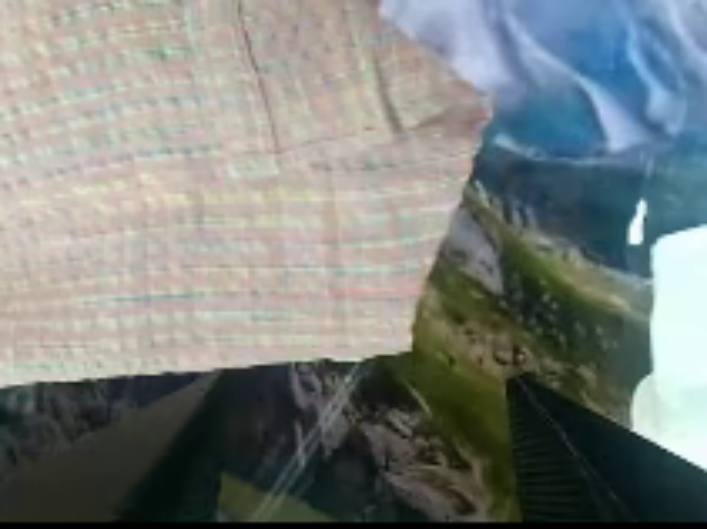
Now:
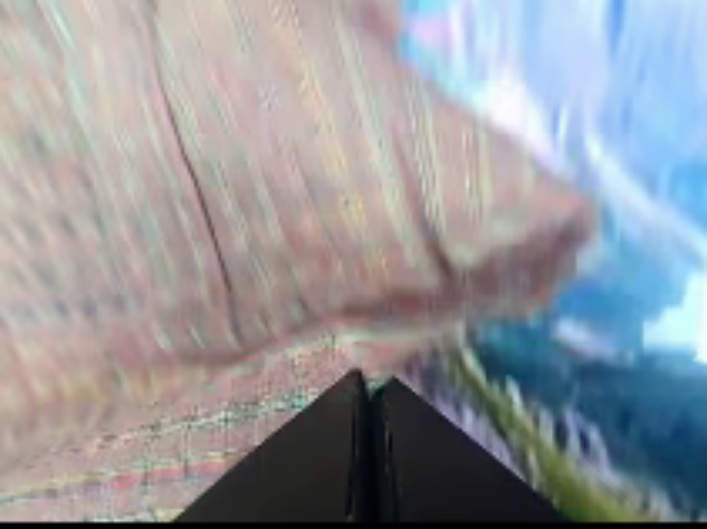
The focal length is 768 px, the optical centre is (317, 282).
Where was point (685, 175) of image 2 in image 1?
[565, 30]
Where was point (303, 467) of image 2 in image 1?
on the gripper
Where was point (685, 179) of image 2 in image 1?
[566, 32]
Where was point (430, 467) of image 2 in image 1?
on the gripper
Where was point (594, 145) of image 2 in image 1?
[509, 12]
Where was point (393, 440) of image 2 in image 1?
on the gripper
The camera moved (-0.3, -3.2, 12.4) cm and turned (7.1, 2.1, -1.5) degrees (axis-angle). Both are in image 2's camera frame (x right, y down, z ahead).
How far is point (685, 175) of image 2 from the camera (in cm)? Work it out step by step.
Same point in image 1: (565, 30)
Lens distortion: small
Without the rotation = (565, 30) rotated by (-7.1, -2.1, 1.5) degrees = (532, 140)
Disparity in x = 532 - 685 = -153 px
Pixels from centre = 532 - 317 = 215 px
Depth = (focal length × move right - pixels from centre × move ahead) / disparity = (768 × (-0.3) - 215 × 12.4) / (-153) = (-230.4 - 2666) / (-153) = -2896.4 / (-153) = 18.9 cm
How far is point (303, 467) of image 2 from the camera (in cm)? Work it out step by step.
Same point in image 1: it moves with the camera, so can't triangulate
Depth by eye ≈ 11.4 cm
